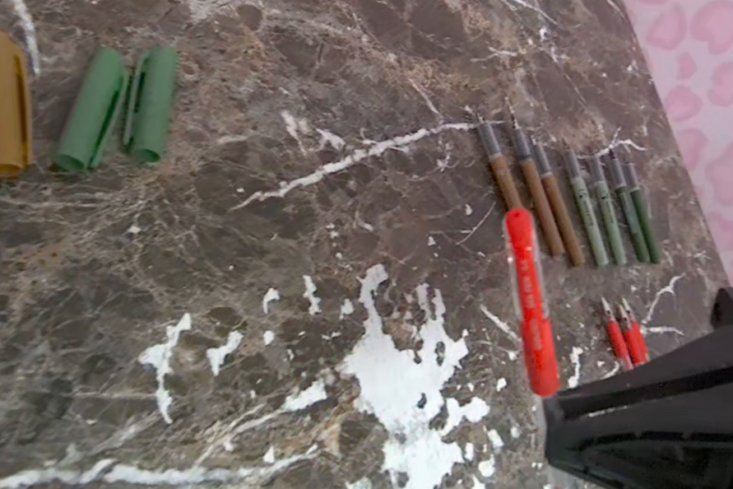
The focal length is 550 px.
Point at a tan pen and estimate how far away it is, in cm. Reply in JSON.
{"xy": [520, 138], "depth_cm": 49.1}
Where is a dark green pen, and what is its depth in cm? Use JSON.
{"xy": [635, 189], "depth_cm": 62.6}
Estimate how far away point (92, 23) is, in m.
0.27
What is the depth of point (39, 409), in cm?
20.6
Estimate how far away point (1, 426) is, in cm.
19.7
